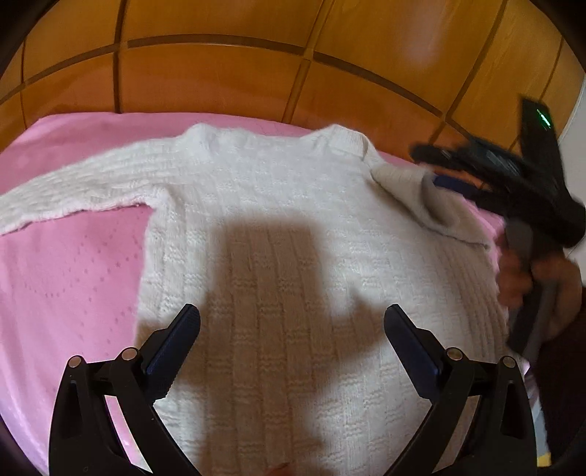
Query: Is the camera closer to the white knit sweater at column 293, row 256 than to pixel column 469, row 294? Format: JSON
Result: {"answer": true}
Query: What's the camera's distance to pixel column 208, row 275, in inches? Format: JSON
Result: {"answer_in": 5.8}
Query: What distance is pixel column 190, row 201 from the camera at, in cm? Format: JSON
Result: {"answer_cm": 18.3}
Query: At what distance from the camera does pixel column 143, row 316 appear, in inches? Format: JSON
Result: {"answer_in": 4.5}
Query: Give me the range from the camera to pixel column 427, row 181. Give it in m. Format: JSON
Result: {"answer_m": 0.235}
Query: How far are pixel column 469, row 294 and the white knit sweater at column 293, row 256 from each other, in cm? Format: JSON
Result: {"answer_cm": 22.4}
